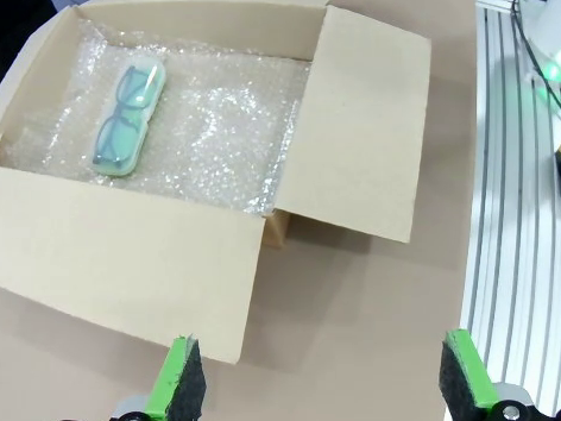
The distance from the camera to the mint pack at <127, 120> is 19.7 inches.
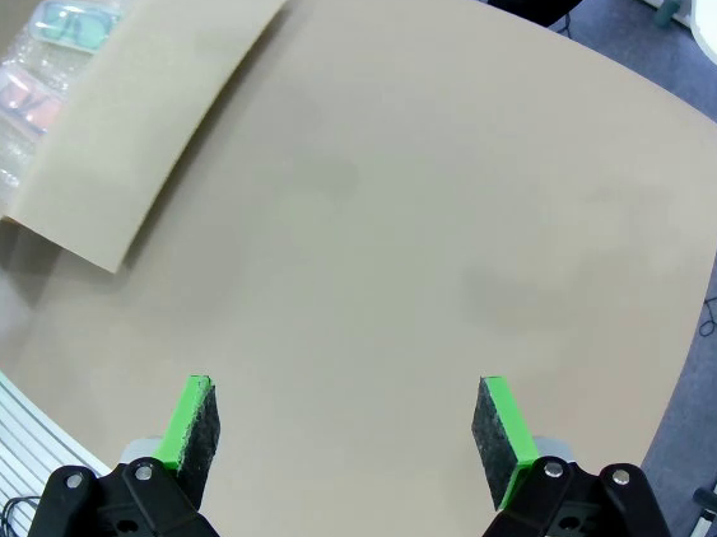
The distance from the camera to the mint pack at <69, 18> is 15.4 inches.
